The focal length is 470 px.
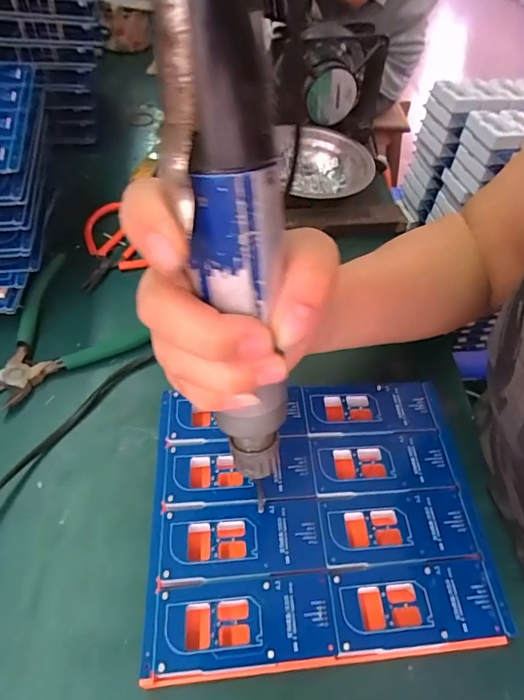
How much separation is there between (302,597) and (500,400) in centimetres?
14.2

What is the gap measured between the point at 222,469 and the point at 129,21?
2.384 ft

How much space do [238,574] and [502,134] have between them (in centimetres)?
52.4

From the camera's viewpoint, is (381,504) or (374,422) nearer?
(381,504)

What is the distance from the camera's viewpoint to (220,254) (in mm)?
169

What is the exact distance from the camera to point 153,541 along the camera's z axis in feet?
0.85

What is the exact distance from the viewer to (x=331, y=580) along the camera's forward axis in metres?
0.25

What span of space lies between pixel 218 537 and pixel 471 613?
141mm

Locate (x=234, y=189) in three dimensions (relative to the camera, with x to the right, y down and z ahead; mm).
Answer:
(-8, -53, 156)

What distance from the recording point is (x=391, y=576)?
250mm

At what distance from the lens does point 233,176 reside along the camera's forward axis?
154mm

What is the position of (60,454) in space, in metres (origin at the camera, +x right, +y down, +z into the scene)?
(-0.128, 0.067, 0.309)

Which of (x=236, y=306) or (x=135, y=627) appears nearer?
(x=236, y=306)

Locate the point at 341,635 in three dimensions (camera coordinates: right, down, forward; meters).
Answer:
(0.041, 0.144, 0.232)

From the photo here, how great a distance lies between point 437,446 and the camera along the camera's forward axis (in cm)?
30.3

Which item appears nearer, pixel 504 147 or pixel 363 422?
pixel 363 422

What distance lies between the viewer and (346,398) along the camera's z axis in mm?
324

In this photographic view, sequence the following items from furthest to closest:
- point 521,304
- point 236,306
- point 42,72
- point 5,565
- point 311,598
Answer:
point 42,72 → point 5,565 → point 311,598 → point 521,304 → point 236,306

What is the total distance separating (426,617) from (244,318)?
187mm

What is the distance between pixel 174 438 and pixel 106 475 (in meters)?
0.05

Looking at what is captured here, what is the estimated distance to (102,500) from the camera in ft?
0.96

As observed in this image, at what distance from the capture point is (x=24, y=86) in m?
0.38

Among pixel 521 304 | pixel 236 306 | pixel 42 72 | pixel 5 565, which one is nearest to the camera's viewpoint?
pixel 236 306
